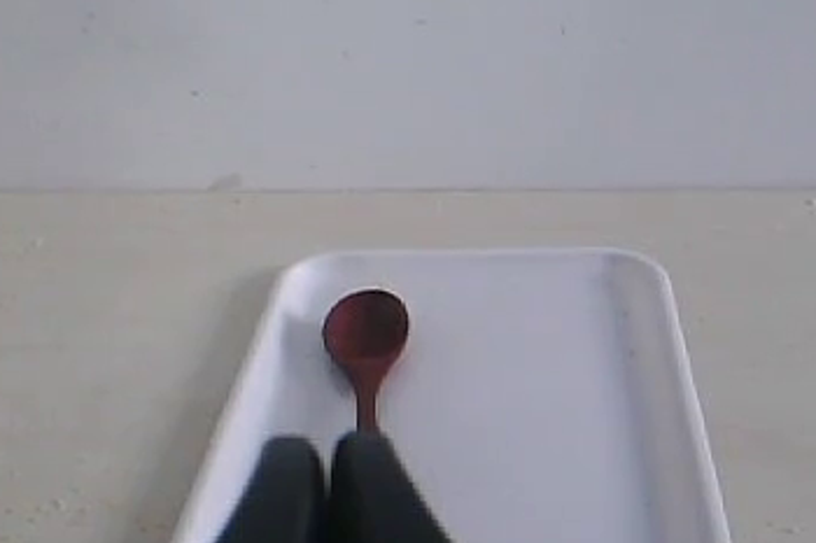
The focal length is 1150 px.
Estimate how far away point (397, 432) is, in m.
0.48
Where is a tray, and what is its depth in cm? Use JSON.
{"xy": [574, 448], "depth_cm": 46.7}
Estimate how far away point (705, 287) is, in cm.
57.4
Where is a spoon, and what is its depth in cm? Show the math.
Position in the image: (364, 332)
Edge pixels: (324, 345), (392, 367)
Size in pixels = sqrt((392 - 324)**2 + (367 - 345)**2) = 71 px
Physical size ~ 3.4 cm
Depth = focal length * physical size / size in pixels = 1150 * 3.4 / 71 = 55.1 cm
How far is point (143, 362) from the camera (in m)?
0.56
